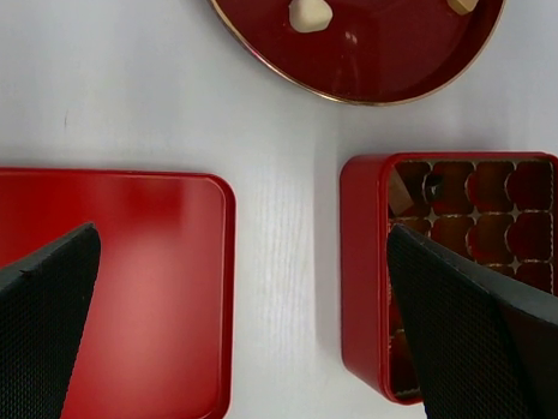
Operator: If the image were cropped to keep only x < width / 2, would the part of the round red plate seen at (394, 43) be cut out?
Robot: yes
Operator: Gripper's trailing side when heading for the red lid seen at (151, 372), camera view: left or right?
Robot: right
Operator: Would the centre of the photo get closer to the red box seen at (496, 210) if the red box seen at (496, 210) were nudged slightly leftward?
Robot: yes
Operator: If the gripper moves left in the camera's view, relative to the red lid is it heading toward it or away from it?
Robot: toward it
